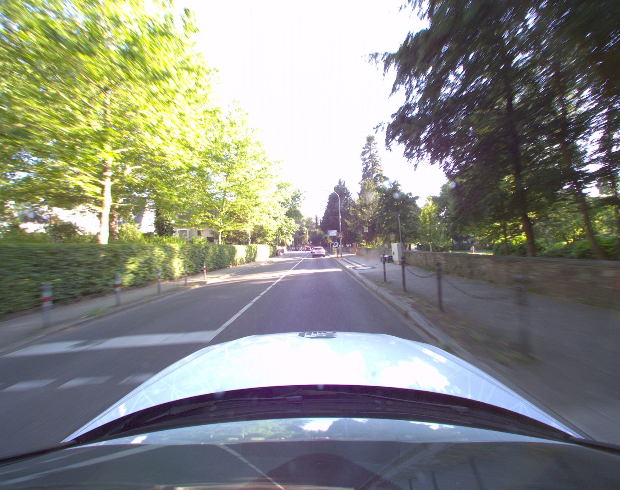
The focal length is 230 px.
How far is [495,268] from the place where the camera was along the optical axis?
672 cm

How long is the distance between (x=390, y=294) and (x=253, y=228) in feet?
93.8

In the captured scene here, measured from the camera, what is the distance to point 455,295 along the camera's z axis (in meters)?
5.96

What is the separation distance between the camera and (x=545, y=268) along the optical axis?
5.27 m

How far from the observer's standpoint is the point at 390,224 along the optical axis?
2248cm

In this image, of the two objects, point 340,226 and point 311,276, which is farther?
point 340,226

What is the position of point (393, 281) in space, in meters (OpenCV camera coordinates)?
(3.06, 1.42, 8.98)

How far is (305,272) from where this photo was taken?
14597mm

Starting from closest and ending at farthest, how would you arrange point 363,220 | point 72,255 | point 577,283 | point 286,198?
1. point 577,283
2. point 72,255
3. point 363,220
4. point 286,198

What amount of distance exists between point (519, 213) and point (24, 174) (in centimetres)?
1906

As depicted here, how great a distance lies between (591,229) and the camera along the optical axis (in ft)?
20.0

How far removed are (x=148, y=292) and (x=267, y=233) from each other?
1150 inches

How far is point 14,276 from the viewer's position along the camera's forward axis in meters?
5.75

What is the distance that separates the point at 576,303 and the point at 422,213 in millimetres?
12877

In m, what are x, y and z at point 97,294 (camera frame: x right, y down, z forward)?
(-7.64, 1.77, 8.16)

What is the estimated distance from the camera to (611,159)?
18.5 ft

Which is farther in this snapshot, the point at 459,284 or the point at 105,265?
the point at 105,265

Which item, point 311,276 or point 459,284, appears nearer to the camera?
point 459,284

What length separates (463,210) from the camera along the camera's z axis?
436 inches

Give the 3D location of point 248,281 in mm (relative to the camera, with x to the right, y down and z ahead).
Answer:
(-3262, 1846, 11550)

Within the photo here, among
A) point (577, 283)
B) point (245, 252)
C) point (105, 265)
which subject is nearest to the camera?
point (577, 283)

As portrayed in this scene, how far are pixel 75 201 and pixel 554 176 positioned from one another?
71.8ft

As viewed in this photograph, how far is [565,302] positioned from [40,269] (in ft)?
41.3
